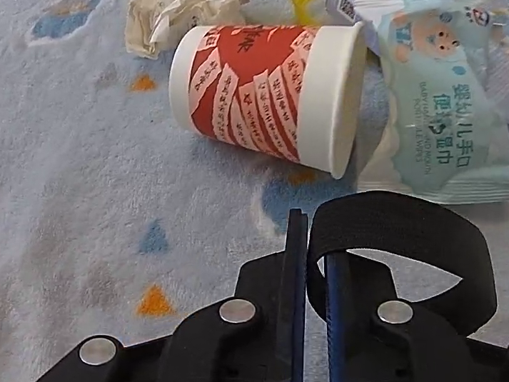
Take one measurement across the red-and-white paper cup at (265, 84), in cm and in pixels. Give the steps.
Physical span ≈ 5.3 cm
Endpoints: (257, 150), (273, 27)
Apparent span = √((273 - 257)² + (150 - 27)²) = 124 px
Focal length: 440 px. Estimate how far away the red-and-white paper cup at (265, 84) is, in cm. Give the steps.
Distance from the camera = focal length × physical span / apparent span = 440 × 5.3 / 124 = 18.8 cm
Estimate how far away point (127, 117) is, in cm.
22.6
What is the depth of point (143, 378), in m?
0.065
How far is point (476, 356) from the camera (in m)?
0.069
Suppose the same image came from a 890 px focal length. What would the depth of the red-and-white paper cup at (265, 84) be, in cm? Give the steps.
Distance from the camera = focal length × physical span / apparent span = 890 × 5.3 / 124 = 38.0 cm
